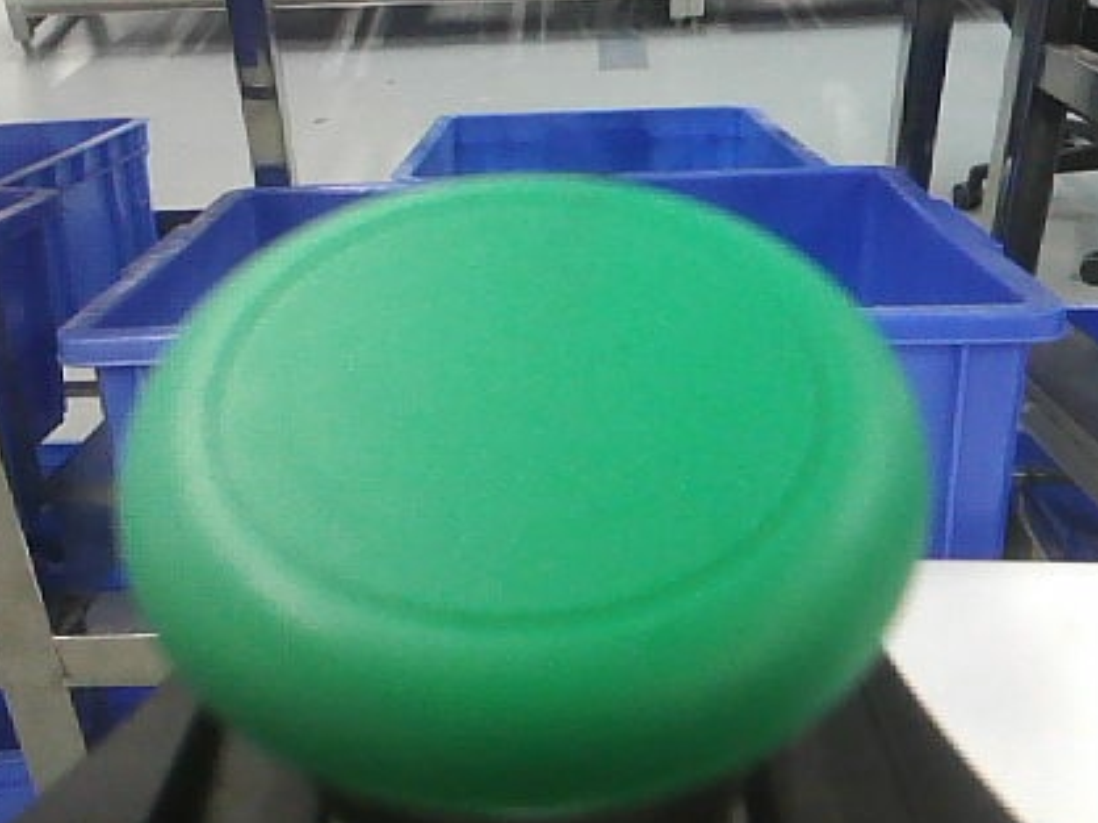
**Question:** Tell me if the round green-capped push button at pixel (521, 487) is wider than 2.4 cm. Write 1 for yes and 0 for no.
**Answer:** 1

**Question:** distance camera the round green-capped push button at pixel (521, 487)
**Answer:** The camera is 7.4 cm from the round green-capped push button at pixel (521, 487).

